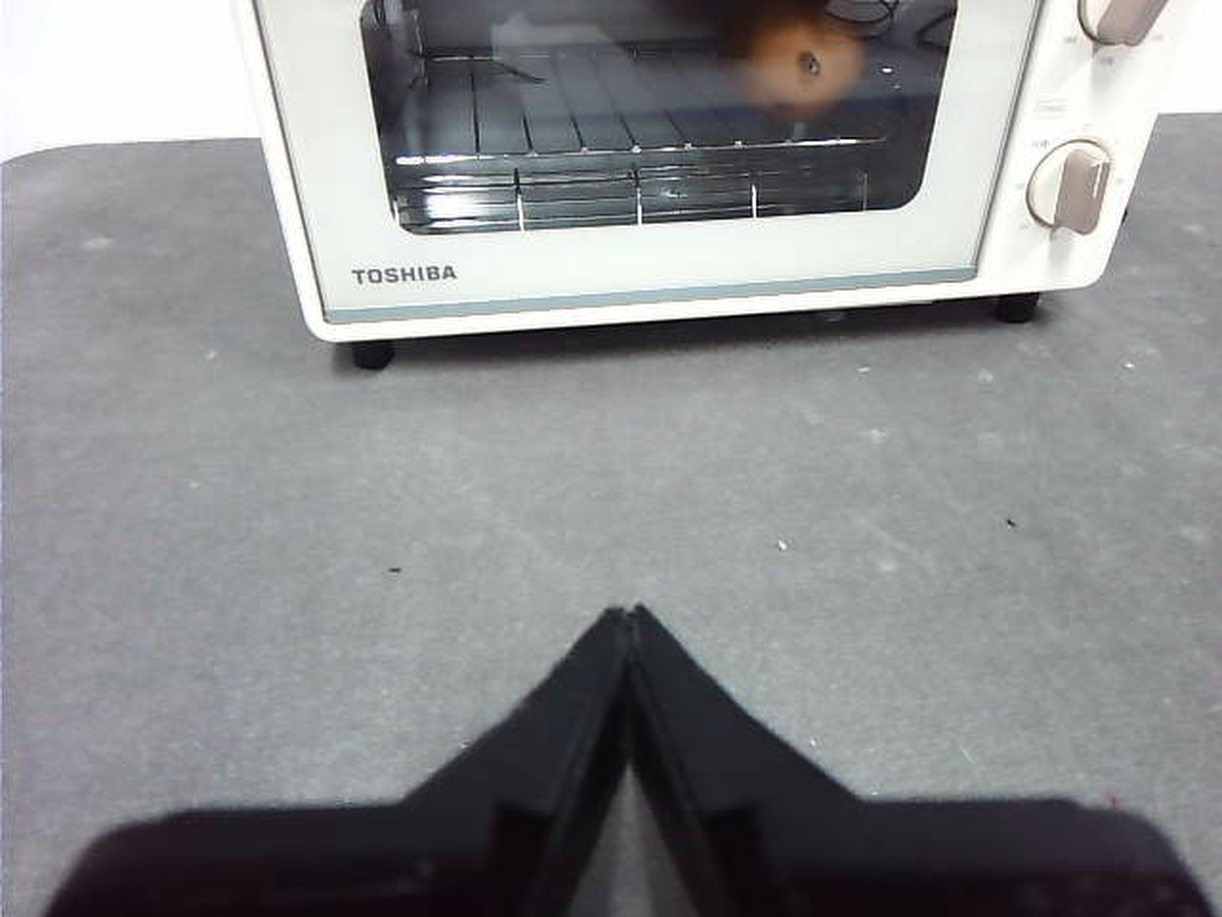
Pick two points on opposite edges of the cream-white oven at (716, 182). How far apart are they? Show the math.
Real span: about 35.3 cm
Edges: (273, 182), (1133, 182)
Span in pixels = 1133 - 273 = 860 px
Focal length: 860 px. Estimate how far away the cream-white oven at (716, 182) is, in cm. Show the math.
Depth = focal length * real span / span in pixels = 860 * 35.3 / 860 = 35.3 cm
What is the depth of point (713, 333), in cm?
42.8
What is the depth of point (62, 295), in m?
0.459
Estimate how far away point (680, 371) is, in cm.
39.7
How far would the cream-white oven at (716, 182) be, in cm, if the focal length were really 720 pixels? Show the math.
Depth = focal length * real span / span in pixels = 720 * 35.3 / 860 = 29.6 cm
